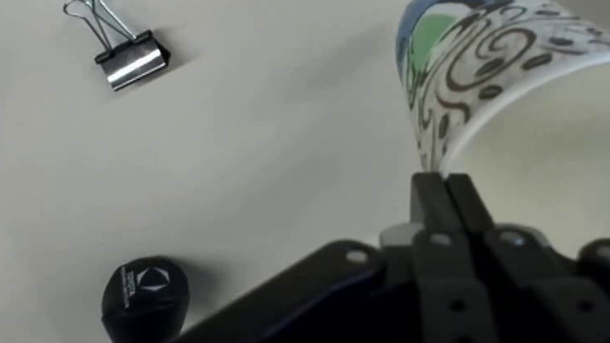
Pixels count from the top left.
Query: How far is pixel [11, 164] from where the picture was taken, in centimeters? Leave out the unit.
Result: 36.7
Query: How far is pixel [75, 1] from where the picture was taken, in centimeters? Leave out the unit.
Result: 30.6
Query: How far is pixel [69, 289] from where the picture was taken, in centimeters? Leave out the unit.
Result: 43.7
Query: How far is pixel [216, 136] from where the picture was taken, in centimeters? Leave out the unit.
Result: 36.2
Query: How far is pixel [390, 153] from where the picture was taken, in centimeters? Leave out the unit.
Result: 37.8
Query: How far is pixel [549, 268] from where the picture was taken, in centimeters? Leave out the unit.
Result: 11.6
